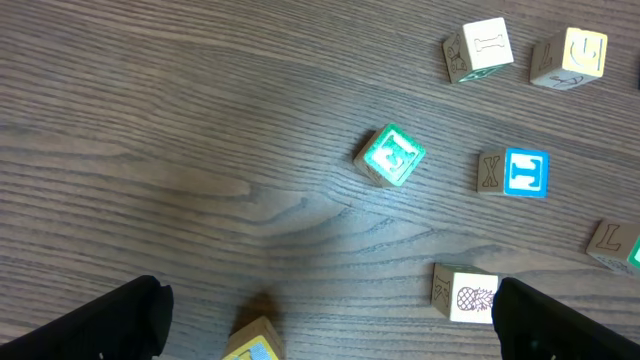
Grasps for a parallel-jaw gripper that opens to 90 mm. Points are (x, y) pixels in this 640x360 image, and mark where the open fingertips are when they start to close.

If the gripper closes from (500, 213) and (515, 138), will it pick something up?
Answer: Yes

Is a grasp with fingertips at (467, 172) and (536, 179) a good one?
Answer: Yes

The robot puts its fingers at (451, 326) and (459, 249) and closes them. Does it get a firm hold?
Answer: Yes

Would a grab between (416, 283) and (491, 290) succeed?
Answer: Yes

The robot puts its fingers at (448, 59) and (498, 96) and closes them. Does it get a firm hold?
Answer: No

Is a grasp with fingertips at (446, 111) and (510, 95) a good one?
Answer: No

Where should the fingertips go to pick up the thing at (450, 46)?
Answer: [[431, 102], [502, 16]]

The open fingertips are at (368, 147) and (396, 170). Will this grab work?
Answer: No

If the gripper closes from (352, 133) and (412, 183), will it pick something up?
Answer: Yes

